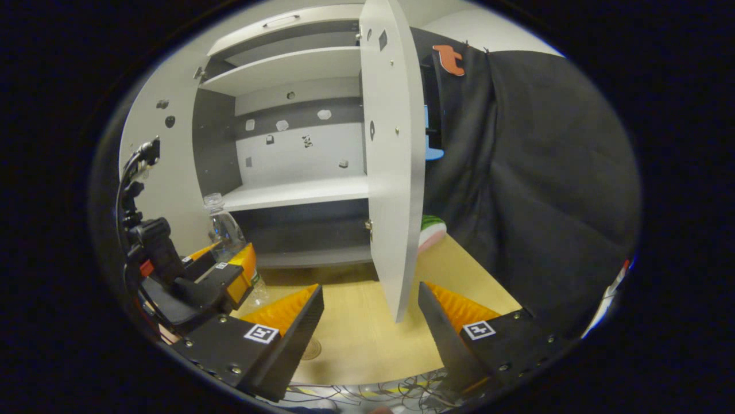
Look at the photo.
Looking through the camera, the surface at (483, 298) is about 41.0cm away.
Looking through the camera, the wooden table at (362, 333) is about 36.4cm away.
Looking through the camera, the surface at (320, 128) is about 57.9cm away.
